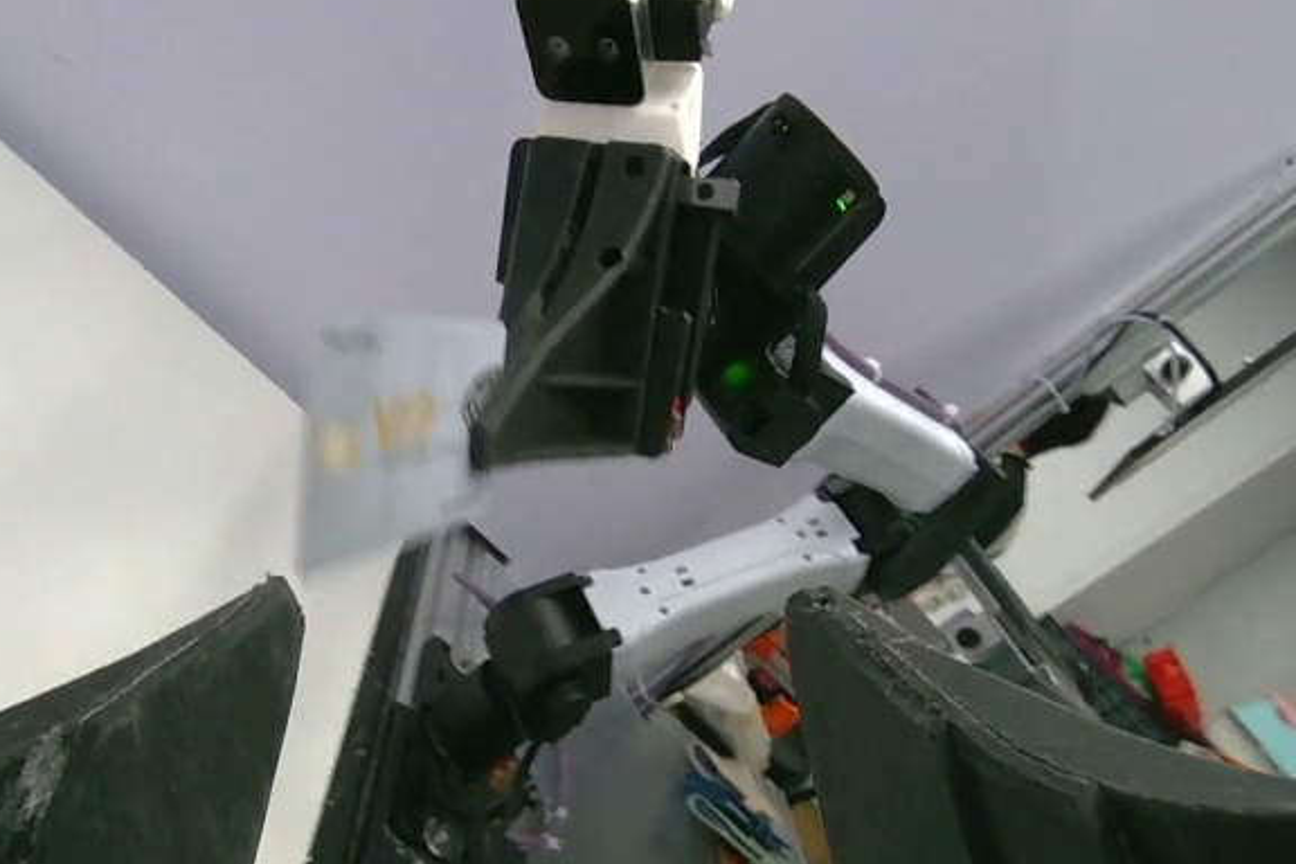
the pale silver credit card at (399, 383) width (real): 1.8 inches
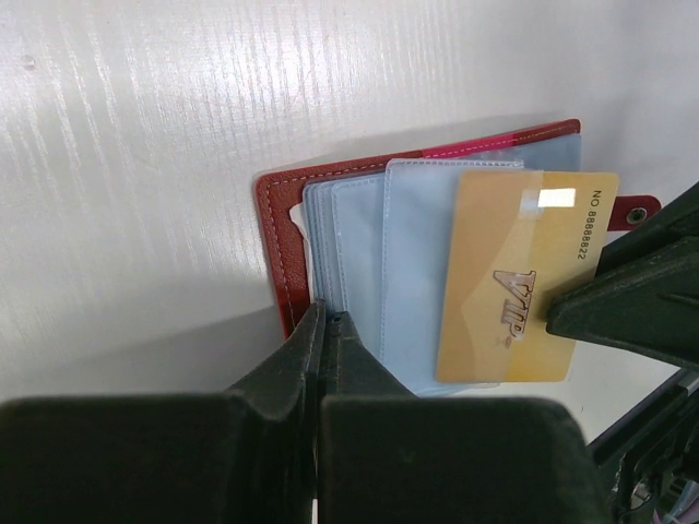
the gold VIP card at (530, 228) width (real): 1.9 inches
